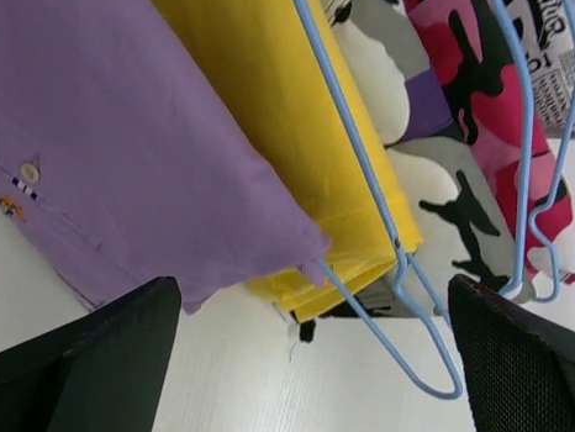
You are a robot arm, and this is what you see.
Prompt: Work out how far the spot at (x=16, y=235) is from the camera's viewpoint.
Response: I'd estimate 17.0 in.

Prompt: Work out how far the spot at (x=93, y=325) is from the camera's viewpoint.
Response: I'd estimate 4.0 in.

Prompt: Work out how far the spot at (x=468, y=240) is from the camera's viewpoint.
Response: I'd estimate 13.2 in.

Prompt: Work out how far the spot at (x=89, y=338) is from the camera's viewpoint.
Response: I'd estimate 3.7 in.

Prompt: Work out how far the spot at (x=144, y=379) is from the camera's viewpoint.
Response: I'd estimate 4.8 in.

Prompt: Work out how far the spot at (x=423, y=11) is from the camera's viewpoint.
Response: I'd estimate 14.9 in.

